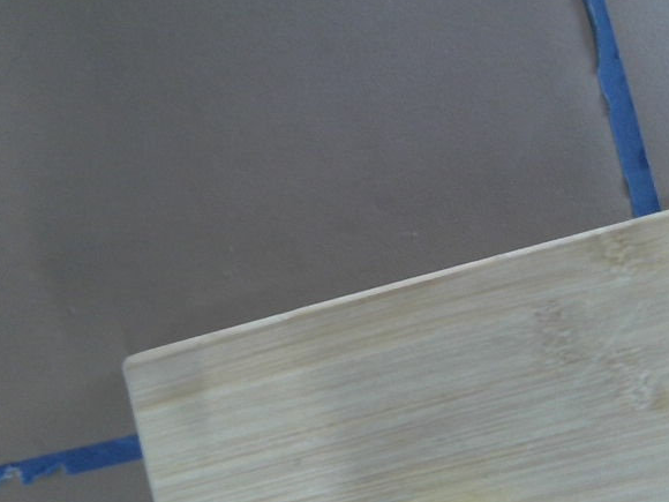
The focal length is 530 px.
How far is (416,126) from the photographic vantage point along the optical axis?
22.5 cm

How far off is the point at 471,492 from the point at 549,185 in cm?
12.7

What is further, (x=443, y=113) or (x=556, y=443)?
(x=443, y=113)

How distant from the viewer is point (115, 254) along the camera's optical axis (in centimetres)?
23.2

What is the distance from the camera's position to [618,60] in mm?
218

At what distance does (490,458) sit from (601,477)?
0.138 feet

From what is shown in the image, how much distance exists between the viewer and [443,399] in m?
0.207

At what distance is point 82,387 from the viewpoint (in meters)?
0.230

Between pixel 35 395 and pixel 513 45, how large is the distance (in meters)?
0.250

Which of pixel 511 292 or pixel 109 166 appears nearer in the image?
pixel 511 292

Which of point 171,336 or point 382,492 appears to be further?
point 171,336

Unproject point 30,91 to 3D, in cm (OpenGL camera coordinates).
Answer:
(-13.1, 6.9, -23.2)

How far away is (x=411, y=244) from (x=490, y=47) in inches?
3.44

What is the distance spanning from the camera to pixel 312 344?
8.37 inches

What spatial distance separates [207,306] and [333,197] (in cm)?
7.2

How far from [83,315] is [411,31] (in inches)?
7.22

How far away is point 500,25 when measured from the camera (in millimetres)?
218

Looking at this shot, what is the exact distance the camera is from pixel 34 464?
231 millimetres

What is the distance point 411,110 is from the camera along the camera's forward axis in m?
0.225

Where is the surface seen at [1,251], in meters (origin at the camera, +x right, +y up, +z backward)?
(-0.142, 0.000, -0.230)

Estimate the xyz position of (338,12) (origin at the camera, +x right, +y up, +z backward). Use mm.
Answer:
(2, 100, -223)
